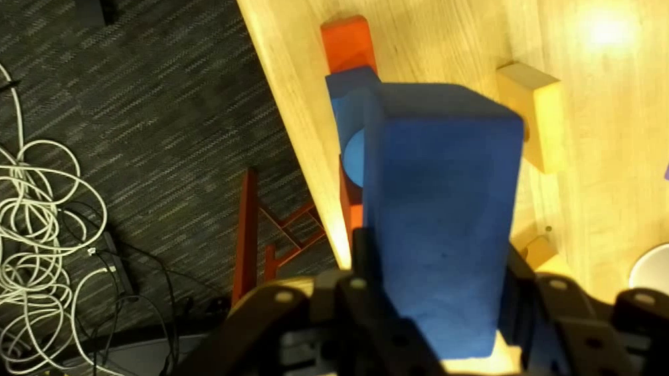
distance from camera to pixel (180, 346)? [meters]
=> Roughly 1.58 m.
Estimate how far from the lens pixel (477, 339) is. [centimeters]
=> Roughly 14 cm.
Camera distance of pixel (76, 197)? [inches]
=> Roughly 59 in.
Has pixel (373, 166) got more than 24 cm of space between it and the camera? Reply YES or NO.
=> NO.
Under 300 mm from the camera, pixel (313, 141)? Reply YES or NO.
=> NO.
